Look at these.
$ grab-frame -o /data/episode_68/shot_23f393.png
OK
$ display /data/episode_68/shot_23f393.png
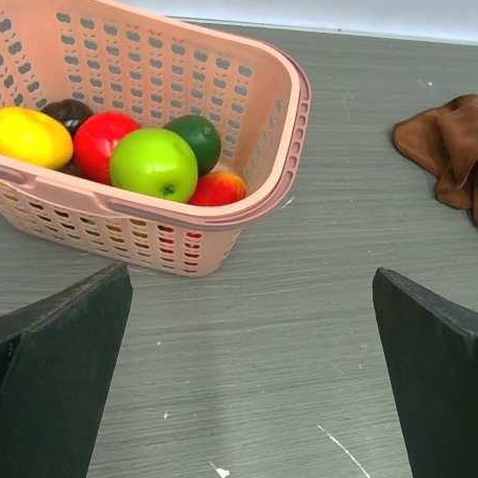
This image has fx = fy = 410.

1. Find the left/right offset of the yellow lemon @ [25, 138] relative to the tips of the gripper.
left: 8.0 in
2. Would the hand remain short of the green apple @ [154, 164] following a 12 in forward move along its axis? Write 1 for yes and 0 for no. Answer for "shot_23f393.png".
0
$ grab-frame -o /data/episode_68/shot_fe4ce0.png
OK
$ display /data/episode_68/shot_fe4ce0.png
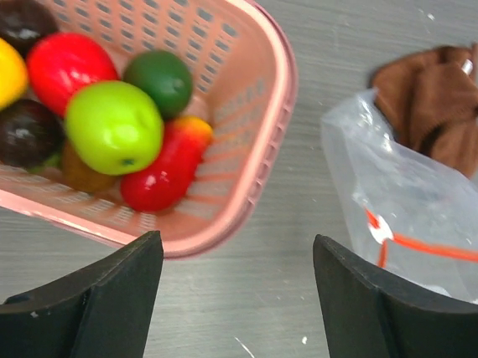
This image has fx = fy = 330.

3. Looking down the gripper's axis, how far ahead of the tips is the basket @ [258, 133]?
4.1 in
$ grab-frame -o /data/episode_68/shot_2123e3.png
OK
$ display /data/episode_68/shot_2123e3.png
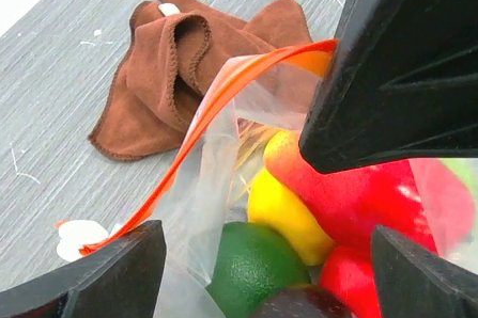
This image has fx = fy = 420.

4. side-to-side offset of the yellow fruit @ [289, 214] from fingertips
right: 0.5 in
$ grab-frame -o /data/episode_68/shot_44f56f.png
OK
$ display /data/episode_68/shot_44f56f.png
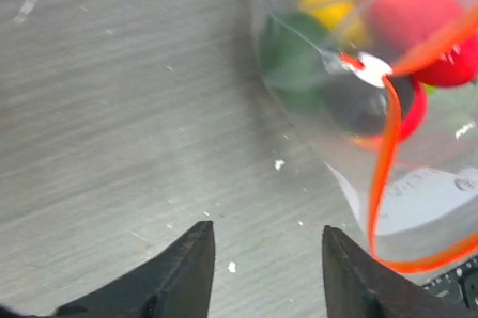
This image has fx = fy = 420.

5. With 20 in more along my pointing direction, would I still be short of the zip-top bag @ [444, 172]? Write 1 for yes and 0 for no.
0
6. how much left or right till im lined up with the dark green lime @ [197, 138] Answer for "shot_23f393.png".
left: 2.3 in
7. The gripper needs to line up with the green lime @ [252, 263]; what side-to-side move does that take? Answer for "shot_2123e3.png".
left: 0.4 in
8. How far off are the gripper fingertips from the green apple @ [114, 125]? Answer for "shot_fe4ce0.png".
6.5 in
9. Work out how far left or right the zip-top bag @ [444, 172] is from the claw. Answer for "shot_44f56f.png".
right: 7.8 in
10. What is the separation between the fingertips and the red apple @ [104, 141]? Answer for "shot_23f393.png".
12.1 in
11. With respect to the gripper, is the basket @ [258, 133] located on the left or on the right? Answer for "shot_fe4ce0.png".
right
